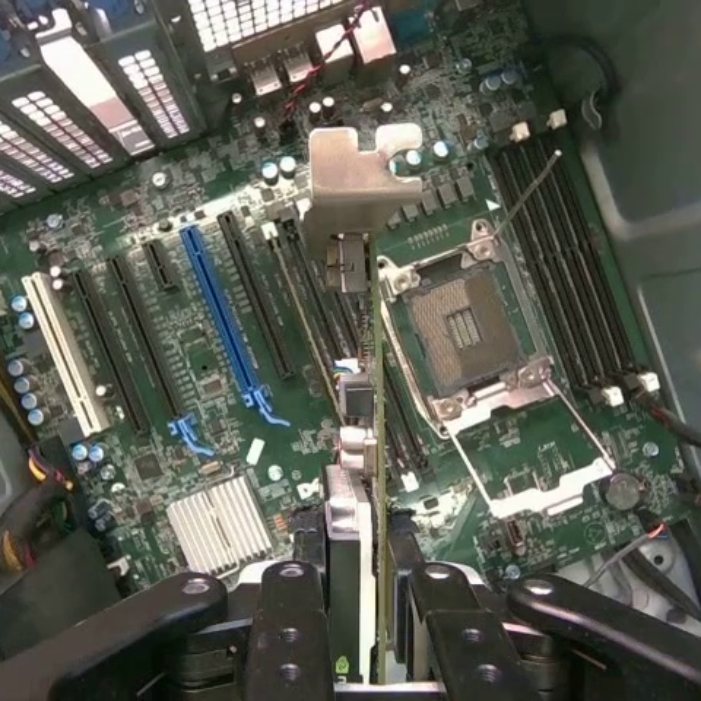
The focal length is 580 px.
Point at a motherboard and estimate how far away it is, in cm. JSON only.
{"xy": [164, 278], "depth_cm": 29.7}
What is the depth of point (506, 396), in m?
0.299
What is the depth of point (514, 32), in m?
0.301
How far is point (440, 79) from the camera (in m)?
0.301
